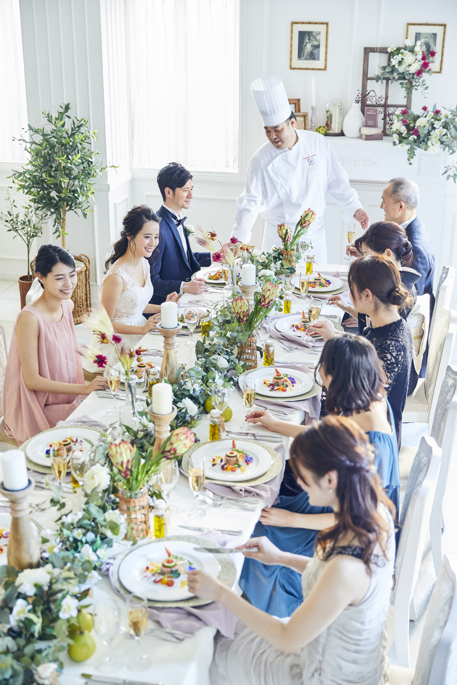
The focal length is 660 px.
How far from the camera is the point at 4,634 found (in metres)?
1.30

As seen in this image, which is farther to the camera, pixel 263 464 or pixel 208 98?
pixel 208 98

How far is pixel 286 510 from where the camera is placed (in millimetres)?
2020

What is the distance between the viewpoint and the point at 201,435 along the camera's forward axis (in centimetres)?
219

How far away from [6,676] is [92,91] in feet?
15.9

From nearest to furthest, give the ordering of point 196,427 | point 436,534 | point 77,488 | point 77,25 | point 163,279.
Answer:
point 77,488 < point 196,427 < point 436,534 < point 163,279 < point 77,25

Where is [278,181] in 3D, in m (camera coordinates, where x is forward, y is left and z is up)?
(4.51, -0.34, 1.09)

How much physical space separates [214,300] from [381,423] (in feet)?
5.75

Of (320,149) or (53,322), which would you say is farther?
(320,149)

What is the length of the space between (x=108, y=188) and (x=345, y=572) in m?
4.57

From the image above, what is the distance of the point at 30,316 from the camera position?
2650 millimetres

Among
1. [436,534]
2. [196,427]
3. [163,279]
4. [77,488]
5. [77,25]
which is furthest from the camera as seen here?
[77,25]

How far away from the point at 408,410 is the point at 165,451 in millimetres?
1835

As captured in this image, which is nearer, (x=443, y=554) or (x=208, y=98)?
(x=443, y=554)

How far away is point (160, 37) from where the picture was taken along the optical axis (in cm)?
549

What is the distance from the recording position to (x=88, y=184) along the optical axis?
16.2 ft

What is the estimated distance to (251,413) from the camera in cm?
226

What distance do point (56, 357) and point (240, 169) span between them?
3.31m

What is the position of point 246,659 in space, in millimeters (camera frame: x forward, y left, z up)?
(1561, -43, -745)

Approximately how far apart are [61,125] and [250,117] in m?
1.51

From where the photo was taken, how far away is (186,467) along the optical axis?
1.96m

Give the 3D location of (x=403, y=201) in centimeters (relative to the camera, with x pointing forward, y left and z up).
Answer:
(372, -98, 79)

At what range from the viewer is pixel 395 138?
4.90 metres
